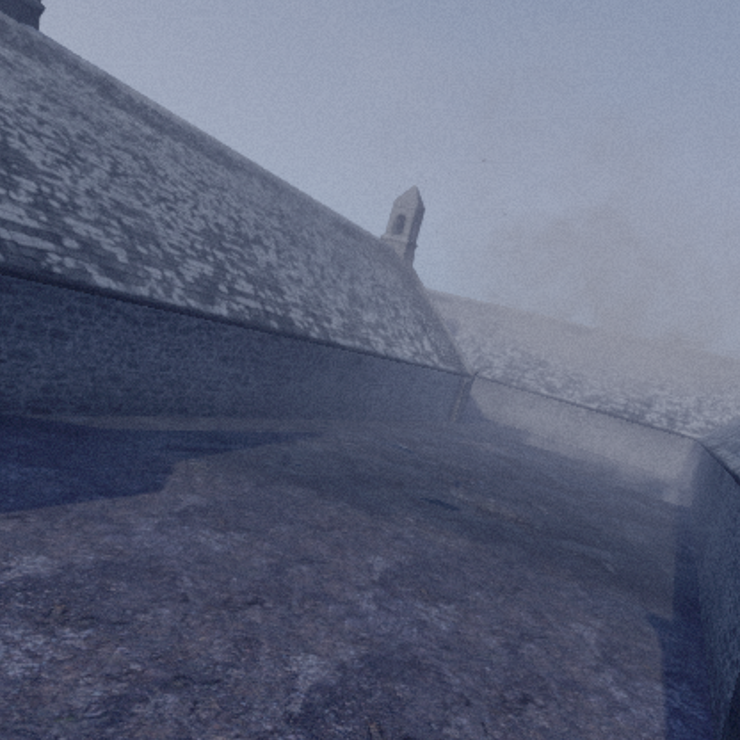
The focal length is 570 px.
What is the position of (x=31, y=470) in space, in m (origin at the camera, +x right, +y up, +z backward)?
(-5.23, -1.56, -9.50)

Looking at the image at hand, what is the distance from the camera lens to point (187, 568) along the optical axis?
751 centimetres

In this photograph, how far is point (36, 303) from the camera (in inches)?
473

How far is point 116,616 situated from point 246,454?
765 cm

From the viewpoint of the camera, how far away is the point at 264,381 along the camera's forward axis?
18.3 meters

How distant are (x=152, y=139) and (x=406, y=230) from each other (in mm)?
18386

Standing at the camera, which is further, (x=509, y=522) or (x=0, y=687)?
(x=509, y=522)

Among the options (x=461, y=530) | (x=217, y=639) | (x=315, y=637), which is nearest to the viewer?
(x=217, y=639)

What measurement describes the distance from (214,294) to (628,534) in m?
13.5

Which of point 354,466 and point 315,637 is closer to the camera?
point 315,637

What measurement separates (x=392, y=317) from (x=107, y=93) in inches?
562

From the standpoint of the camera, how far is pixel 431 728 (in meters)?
5.47

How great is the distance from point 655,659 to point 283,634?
18.3ft

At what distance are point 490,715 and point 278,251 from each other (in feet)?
58.7

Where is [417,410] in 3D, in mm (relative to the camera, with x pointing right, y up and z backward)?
(2490, -2002, -28571)

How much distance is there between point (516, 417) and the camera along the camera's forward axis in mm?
40338

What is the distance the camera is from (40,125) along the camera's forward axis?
47.8 ft

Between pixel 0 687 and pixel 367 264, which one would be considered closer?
pixel 0 687

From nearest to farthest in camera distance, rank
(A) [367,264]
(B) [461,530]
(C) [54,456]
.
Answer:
(C) [54,456], (B) [461,530], (A) [367,264]

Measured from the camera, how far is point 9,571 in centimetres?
651

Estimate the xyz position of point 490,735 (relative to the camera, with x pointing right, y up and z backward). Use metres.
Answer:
(1.20, -3.59, -5.55)

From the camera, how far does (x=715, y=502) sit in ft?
44.9

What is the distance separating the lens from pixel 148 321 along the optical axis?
14.3 meters
